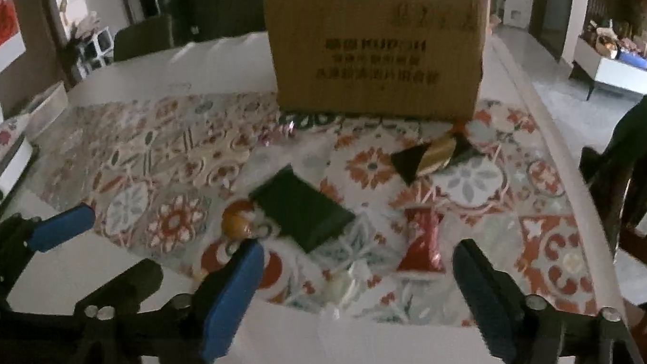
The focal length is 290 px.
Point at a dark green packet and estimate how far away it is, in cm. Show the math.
Pixel: (305, 213)
Opposite edges: (281, 231), (315, 189)
Size in the image = √((315 − 281)² + (231 − 189)²) = 54 px
True size ≈ 4.6 cm
Distance from the camera = focal length × true size / size in the image = 290 × 4.6 / 54 = 24.7 cm
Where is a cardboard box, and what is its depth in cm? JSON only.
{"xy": [389, 46], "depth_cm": 27.5}
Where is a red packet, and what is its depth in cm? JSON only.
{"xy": [424, 256], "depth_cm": 19.2}
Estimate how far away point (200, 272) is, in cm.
20.5
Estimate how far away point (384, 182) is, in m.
0.27
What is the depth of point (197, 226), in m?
0.24
